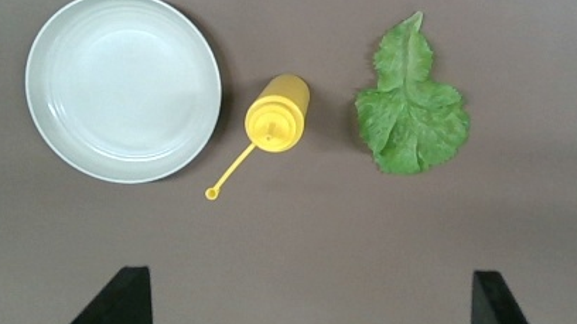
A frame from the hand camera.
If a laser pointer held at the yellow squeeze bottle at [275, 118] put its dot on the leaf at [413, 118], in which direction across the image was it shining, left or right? right
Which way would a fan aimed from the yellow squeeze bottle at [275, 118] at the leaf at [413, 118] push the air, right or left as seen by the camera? right
